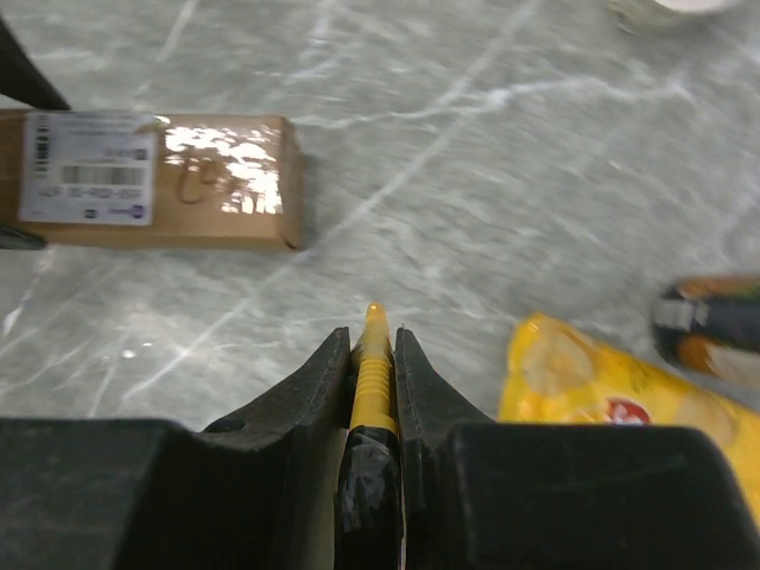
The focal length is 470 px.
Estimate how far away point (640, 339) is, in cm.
35.2
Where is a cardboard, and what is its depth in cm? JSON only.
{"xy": [228, 169], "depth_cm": 27.0}
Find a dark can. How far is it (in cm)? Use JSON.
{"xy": [705, 317], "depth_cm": 29.3}
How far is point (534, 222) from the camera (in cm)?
34.9
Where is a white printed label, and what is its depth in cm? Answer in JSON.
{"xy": [88, 160], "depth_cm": 26.6}
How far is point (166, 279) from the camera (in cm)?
33.9
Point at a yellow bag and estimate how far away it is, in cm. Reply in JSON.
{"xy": [568, 379], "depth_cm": 31.2}
